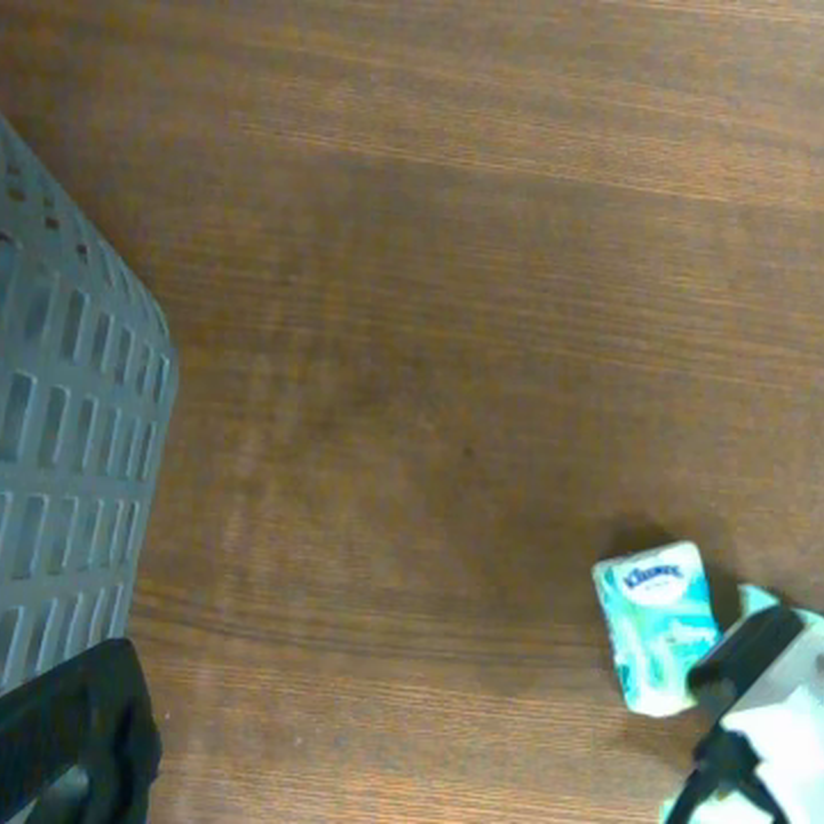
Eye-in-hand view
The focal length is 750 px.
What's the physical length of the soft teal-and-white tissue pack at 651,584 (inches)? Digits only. 2.9
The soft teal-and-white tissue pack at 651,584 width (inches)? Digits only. 1.9
